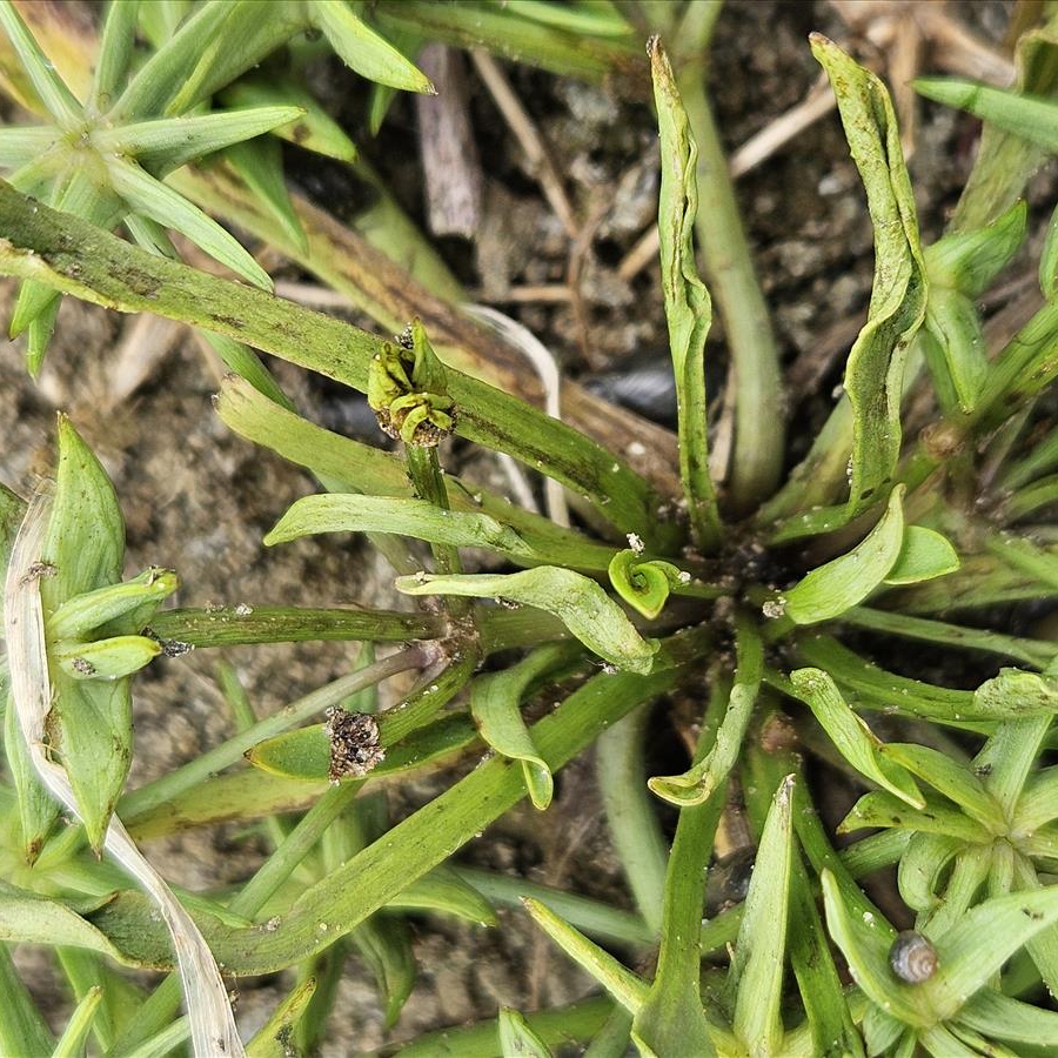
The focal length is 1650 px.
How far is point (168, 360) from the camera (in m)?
0.137
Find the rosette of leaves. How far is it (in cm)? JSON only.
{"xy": [1019, 825], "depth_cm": 9.5}
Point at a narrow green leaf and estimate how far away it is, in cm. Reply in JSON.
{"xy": [682, 295], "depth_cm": 9.9}
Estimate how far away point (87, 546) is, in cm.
9.3
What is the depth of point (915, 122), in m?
0.132
